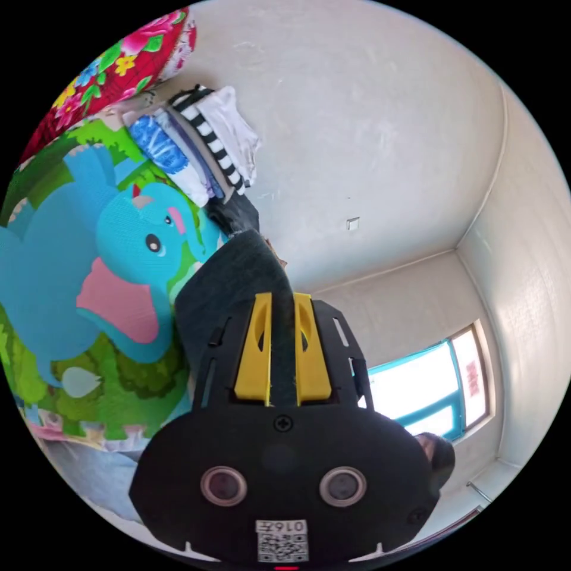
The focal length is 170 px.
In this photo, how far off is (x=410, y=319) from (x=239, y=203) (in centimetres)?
227.4

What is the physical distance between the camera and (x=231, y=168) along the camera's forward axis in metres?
0.479

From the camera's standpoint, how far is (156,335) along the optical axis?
0.923 ft

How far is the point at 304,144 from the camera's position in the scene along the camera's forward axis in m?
0.676

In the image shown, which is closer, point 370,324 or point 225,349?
point 225,349

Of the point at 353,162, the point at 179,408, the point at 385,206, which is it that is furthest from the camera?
the point at 385,206

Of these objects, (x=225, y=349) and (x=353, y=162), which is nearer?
(x=225, y=349)

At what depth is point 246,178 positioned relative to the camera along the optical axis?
0.546 m

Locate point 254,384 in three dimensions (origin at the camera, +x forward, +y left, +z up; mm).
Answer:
(64, 14, -39)

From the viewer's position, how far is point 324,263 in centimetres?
174.1

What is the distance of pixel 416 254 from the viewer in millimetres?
1819

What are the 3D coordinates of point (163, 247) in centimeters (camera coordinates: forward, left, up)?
(36.1, 32.3, 11.5)

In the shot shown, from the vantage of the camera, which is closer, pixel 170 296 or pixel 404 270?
pixel 170 296

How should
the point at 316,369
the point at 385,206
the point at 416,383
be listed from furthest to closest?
the point at 416,383 > the point at 385,206 > the point at 316,369

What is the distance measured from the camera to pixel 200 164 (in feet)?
1.415

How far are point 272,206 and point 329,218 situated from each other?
1.489 feet

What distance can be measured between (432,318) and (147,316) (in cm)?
262.9

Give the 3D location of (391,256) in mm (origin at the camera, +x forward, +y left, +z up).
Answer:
(1770, -1262, 430)

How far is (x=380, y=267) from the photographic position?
201.2 cm

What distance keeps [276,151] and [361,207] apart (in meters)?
0.756

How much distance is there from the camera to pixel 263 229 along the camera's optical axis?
119.8 centimetres

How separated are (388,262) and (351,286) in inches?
24.07

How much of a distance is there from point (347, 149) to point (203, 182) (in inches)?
31.12
